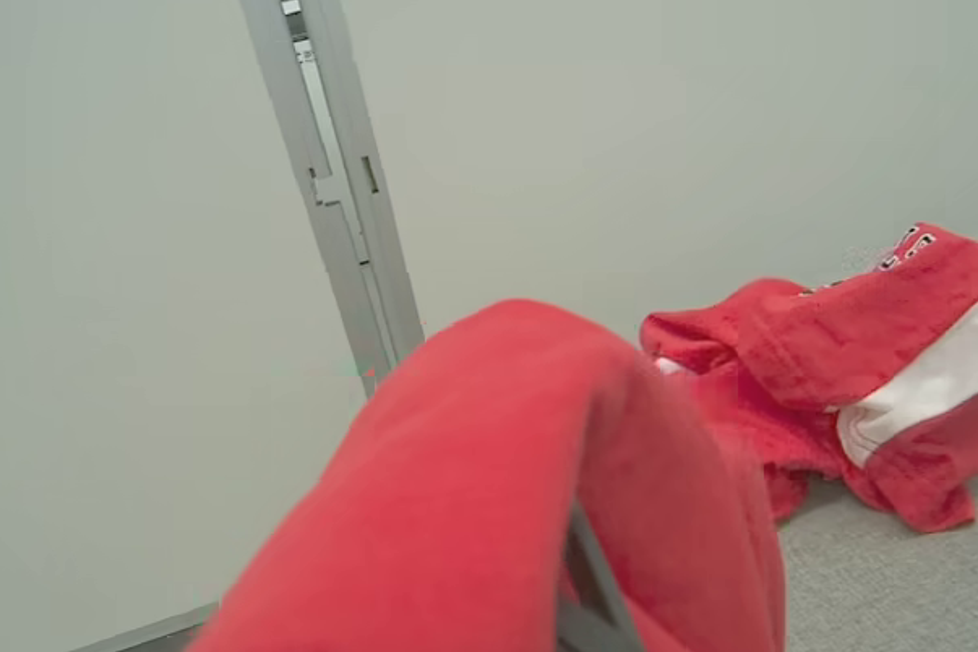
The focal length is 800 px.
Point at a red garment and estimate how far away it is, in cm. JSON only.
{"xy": [863, 378], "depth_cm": 33.3}
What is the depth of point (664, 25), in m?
0.78
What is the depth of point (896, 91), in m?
0.87
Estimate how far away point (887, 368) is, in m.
0.33
